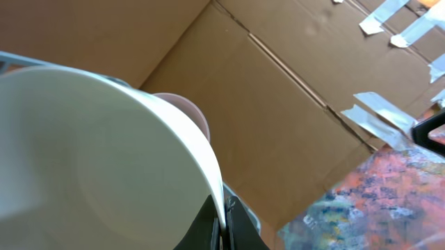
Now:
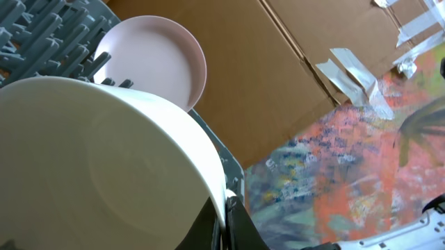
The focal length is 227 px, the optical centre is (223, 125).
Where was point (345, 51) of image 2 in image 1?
[371, 94]
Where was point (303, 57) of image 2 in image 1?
[326, 106]
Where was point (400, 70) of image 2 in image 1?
[443, 106]
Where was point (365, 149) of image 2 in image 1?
[423, 200]
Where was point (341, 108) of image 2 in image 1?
[380, 154]
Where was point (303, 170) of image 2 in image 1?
[349, 227]
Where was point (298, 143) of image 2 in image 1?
[337, 196]
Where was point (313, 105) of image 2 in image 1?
[346, 154]
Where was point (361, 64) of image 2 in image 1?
[392, 105]
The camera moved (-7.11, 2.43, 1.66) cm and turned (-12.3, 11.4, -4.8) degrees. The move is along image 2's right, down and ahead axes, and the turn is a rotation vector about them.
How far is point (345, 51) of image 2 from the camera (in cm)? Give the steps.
Match in image 1: (371, 94)
Lens distortion: small
Corrected for the turn = (371, 94) rotated by (12.3, -11.4, 4.8) degrees = (322, 58)
Disparity in x = 322 − 345 = -23 px
Pixels from centre = 322 − 223 = 99 px
Depth = (focal length × move right − pixels from centre × move ahead) / disparity = (227 × (-7.11) − 99 × 1.66) / (-23) = (-1613.97 − 164.34) / (-23) = -1778.31 / (-23) = 77.3 cm
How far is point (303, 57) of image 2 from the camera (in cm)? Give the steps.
Match in image 1: (326, 106)
Lens distortion: small
Corrected for the turn = (326, 106) rotated by (12.3, -11.4, 4.8) degrees = (281, 65)
Disparity in x = 281 − 303 = -22 px
Pixels from centre = 281 − 223 = 58 px
Depth = (focal length × move right − pixels from centre × move ahead) / disparity = (227 × (-7.11) − 58 × 1.66) / (-22) = (-1613.97 − 96.28) / (-22) = -1710.25 / (-22) = 77.7 cm
